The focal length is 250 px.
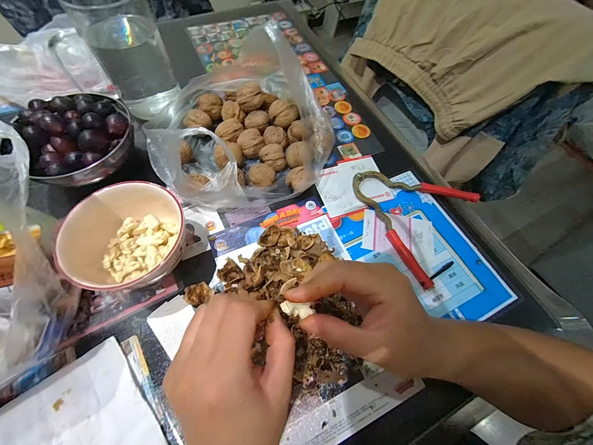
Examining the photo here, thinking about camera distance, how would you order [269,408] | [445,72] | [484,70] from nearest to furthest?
1. [269,408]
2. [484,70]
3. [445,72]

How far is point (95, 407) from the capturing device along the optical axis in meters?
0.230

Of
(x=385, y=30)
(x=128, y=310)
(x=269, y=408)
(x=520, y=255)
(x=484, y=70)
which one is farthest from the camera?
(x=520, y=255)

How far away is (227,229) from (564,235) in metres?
1.344

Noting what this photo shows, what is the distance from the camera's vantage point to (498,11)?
44.4 centimetres

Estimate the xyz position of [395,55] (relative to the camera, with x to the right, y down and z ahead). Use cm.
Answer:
(23.5, -39.4, 59.3)

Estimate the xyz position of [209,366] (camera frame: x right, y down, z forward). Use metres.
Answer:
(-0.045, 0.074, 0.129)

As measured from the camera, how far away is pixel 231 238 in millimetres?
315

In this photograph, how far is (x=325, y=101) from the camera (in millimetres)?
444

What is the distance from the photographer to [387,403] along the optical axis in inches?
9.76

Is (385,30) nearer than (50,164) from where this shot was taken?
No

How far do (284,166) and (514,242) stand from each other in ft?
4.534

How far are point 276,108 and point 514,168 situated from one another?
0.599 metres

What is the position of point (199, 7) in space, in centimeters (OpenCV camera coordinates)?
(-36.1, -80.1, 93.2)

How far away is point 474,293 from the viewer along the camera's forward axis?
30.4 centimetres

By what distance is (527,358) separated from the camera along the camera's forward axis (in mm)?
197

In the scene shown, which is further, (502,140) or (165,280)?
(502,140)

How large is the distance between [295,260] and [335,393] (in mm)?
136

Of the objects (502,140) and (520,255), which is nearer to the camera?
(502,140)

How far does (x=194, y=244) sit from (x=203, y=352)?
0.196 metres

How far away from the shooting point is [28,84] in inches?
13.70

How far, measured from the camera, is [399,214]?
348 mm

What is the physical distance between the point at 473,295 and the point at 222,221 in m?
0.324
